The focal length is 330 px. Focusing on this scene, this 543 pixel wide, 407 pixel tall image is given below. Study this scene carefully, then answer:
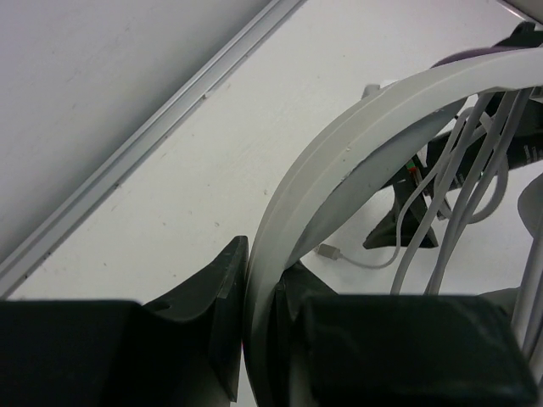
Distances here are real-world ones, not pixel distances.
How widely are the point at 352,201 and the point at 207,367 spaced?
69 millimetres

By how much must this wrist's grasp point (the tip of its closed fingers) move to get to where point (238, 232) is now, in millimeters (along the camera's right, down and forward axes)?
(-47, 21, 355)

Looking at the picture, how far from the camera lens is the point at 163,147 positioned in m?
0.535

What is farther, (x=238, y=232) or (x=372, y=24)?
(x=372, y=24)

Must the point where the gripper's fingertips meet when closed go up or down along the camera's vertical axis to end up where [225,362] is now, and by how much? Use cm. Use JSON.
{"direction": "down", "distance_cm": 2.3}

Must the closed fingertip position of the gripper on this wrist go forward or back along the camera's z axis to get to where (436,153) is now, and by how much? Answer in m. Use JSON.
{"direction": "forward", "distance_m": 0.148}

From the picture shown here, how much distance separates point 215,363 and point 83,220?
1.739 ft

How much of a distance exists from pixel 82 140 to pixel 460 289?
24.03 inches

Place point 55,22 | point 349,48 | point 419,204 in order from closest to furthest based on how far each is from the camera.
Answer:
point 419,204 < point 55,22 < point 349,48

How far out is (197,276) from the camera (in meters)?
0.098

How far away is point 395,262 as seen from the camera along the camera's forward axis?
0.493m

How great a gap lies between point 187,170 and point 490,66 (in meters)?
0.482

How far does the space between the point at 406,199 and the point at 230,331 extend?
0.239 metres

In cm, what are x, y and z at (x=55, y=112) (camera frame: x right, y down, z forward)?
(-29.2, -12.8, 43.8)

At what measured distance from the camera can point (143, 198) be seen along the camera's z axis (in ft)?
1.696

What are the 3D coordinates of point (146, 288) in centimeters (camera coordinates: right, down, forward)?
(-18.8, 11.9, 48.8)

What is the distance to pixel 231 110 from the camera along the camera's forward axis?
54.9cm

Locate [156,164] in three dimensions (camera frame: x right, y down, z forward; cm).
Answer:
(-18.8, -7.0, 52.9)

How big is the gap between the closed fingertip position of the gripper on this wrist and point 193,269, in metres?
0.370

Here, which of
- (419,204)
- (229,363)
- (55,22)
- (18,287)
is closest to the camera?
(229,363)

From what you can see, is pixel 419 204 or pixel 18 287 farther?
pixel 18 287

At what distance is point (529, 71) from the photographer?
0.088 metres

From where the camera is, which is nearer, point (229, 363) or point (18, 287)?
point (229, 363)

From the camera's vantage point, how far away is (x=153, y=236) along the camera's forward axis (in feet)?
1.655

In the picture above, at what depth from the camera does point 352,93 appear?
1.816ft

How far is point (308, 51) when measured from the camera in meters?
0.572

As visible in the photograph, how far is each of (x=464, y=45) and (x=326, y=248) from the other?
437 mm
